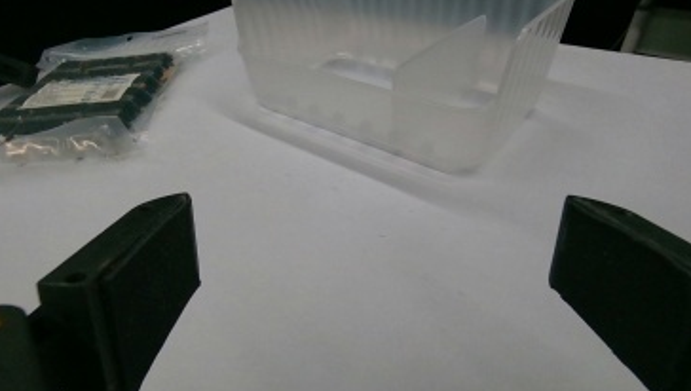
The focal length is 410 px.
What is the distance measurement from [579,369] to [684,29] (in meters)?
1.591

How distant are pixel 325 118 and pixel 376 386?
20.3 centimetres

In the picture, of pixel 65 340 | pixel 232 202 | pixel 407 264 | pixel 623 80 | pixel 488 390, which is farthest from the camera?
pixel 623 80

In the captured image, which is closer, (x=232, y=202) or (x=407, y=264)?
(x=407, y=264)

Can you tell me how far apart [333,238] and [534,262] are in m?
0.106

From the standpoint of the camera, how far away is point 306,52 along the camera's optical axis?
0.401 metres

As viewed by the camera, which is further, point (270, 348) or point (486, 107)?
point (486, 107)

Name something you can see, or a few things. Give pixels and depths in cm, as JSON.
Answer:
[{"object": "translucent container", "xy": [410, 63], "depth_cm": 26.6}]

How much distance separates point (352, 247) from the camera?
0.228m

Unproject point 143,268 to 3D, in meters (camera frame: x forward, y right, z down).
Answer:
(0.071, -0.036, 0.013)

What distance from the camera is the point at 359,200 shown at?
10.14 inches

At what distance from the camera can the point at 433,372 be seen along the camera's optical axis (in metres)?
0.171

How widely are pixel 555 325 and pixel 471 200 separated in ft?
0.291

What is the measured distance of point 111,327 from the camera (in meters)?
0.063

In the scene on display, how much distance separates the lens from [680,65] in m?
0.375

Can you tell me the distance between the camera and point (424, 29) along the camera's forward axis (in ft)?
1.201

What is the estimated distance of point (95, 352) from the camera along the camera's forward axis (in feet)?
0.199

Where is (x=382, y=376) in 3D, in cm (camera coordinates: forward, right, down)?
(17.1, 1.5, 7.5)
